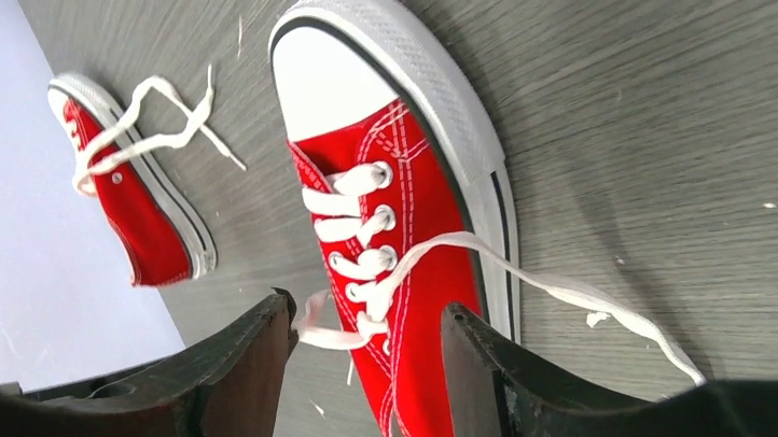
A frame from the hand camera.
How does the red canvas sneaker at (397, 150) compare with the shoe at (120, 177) in distance from the camera? Answer farther or closer.
closer

Getting the red canvas sneaker to the shoe means moving it which way on screen, right or left?
left

